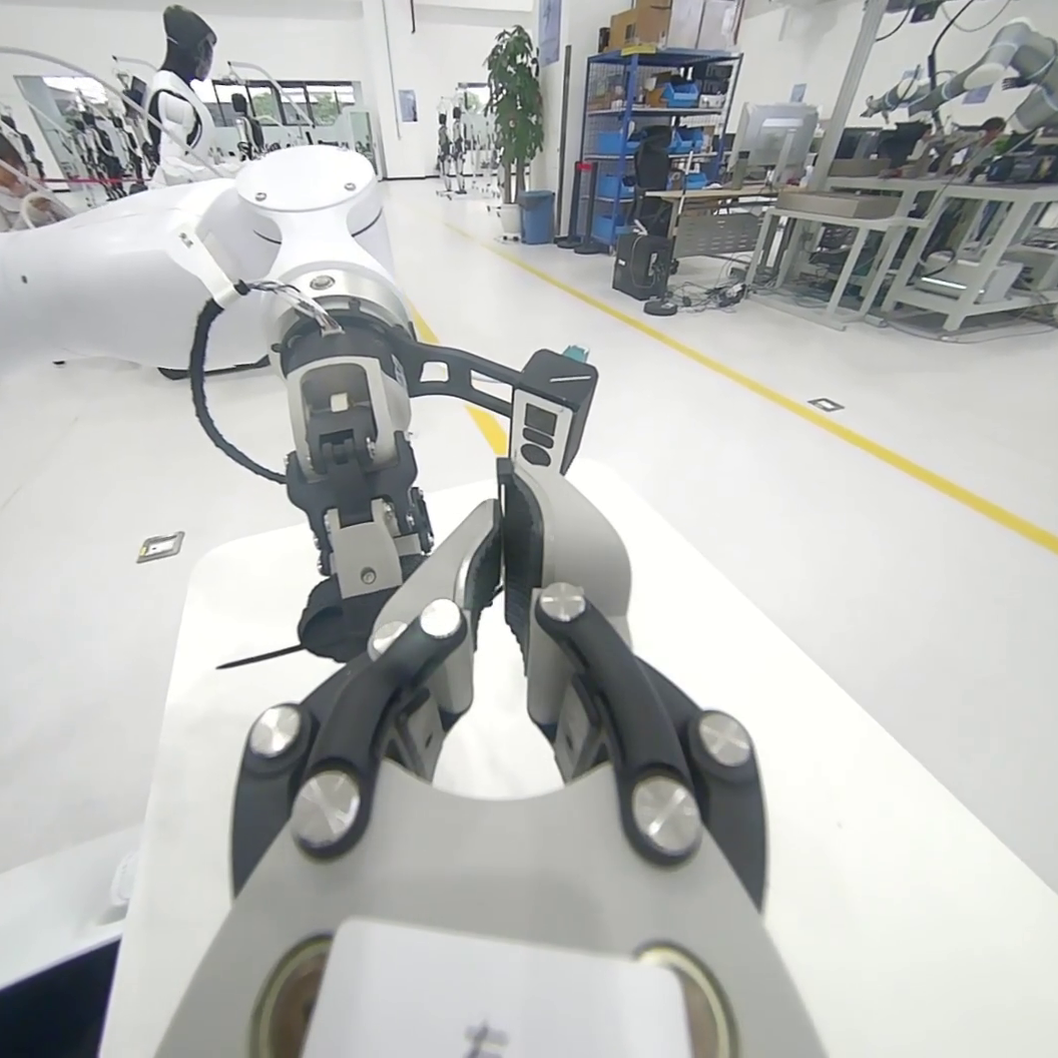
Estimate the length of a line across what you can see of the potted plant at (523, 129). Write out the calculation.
Physical span ≈ 54.2 cm
Edges: (495, 132), (544, 128)
Span in the image = sqrt((544 - 495)^2 + (132 - 128)^2) = 49 px
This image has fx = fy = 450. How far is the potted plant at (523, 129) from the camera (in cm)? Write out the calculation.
Distance = focal length * physical span / span in the image = 450 * 54.2 / 49 = 497.8 cm
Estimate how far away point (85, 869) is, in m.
0.575
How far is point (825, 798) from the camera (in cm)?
36.0
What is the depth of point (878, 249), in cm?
301.4
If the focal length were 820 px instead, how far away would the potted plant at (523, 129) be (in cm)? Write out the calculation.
Distance = focal length * physical span / span in the image = 820 * 54.2 / 49 = 907.0 cm
